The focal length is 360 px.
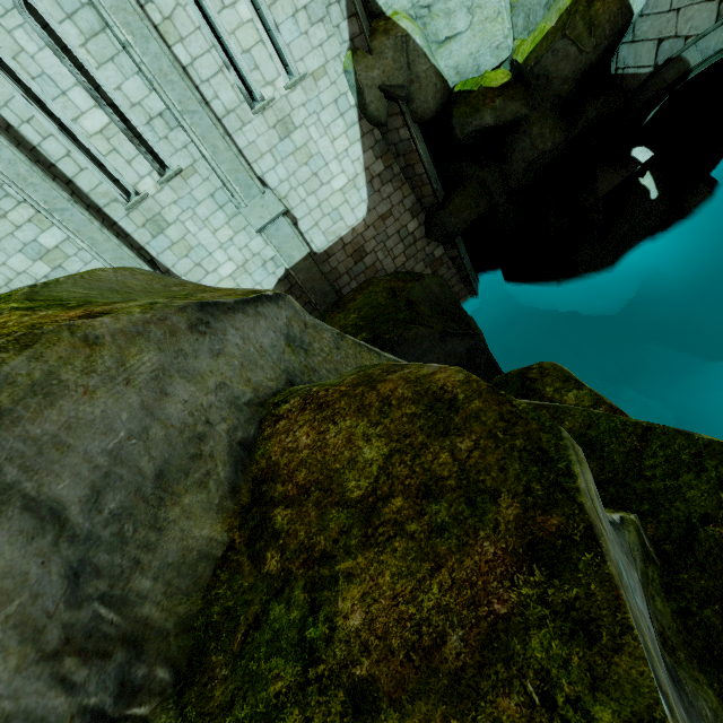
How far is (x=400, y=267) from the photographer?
11445 mm

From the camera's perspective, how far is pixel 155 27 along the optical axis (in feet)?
21.6

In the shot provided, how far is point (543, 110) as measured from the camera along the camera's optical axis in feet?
26.4

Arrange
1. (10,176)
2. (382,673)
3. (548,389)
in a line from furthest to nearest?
(10,176), (548,389), (382,673)

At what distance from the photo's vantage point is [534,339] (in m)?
13.7

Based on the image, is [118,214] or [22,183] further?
[118,214]

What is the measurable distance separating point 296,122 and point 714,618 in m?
10.1

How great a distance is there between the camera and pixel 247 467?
75.5 inches

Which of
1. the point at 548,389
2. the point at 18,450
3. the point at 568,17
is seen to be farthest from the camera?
the point at 568,17

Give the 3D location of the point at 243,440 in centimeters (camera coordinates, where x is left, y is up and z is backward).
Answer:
(66, -44, -201)

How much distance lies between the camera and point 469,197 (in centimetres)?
984

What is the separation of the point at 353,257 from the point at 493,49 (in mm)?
5638

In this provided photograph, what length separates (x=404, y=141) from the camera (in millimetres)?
9383

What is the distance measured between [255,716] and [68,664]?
2.13ft

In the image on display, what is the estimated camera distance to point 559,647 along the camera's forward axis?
3.62 feet

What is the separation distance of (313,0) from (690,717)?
36.1 ft

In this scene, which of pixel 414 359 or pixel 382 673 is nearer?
pixel 382 673

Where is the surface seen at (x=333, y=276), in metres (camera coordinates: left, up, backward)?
(0.81, 2.51, -10.62)

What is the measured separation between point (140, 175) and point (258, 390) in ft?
25.6

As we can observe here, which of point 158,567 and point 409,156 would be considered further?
point 409,156

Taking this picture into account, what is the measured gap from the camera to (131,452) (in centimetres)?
159

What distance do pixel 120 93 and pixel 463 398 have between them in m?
8.83

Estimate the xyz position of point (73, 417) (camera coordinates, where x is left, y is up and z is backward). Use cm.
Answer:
(118, -23, -148)
